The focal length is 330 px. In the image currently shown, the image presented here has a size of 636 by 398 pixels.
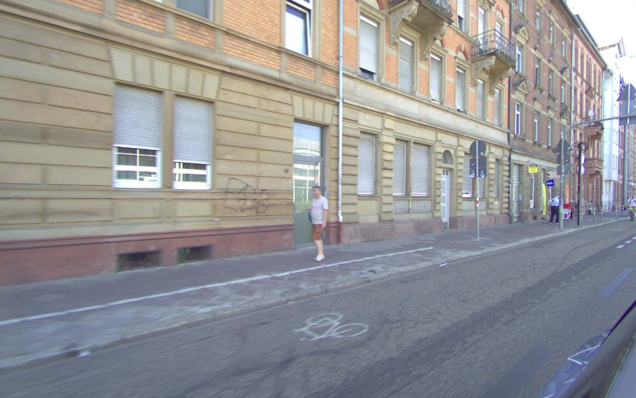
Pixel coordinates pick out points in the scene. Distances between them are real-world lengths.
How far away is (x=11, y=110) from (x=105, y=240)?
2.38m

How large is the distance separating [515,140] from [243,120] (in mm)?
17010

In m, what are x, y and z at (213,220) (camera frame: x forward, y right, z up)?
(7.18, -2.27, -0.46)

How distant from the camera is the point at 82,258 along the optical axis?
5.62m

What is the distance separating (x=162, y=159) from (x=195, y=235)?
1.63 meters

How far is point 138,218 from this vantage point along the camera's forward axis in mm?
6250

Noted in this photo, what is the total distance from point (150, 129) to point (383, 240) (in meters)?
7.22

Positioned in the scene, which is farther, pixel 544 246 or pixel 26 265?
pixel 544 246

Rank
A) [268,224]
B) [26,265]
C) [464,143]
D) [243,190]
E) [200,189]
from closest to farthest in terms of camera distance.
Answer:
[26,265], [200,189], [243,190], [268,224], [464,143]

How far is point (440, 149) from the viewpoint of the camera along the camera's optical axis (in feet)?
43.7

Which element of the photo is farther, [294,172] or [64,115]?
[294,172]

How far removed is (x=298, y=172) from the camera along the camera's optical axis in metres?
10.3

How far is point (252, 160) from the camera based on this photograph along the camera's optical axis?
782cm

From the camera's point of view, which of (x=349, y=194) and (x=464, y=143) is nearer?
(x=349, y=194)

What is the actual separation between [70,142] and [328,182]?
6022 millimetres

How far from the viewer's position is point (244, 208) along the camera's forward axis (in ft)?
25.2

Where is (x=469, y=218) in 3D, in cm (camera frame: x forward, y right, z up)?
(1496, 680, -83)

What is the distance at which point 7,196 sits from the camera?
5010 mm

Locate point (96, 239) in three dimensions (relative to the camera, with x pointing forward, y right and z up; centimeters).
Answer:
(576, -389, -69)

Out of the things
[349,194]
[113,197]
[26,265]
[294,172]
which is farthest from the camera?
[349,194]

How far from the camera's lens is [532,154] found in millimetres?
20359

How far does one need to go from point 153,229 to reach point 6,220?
2113 millimetres

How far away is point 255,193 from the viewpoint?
789cm
